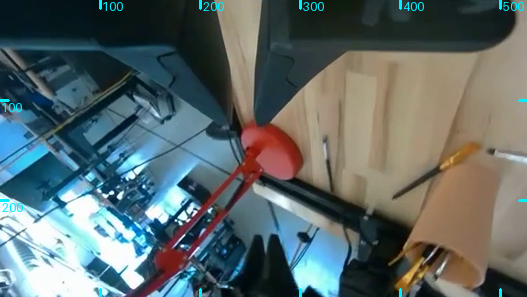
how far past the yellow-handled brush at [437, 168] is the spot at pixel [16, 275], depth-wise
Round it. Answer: Depth difference is 389 cm.
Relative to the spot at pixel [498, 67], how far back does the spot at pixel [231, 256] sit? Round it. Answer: The spot at pixel [231, 256] sits 470 cm further back.
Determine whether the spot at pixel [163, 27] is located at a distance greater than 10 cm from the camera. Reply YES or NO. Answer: NO
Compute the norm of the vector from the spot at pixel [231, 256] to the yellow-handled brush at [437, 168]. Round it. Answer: Estimated: 500 cm.
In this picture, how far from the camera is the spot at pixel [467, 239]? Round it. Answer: 29 cm, roughly.
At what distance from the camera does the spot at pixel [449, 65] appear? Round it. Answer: It's about 29 cm away.
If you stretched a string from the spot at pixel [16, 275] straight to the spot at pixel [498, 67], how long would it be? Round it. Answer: Somewhere around 590 cm.
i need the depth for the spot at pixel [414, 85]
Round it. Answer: Around 33 cm.
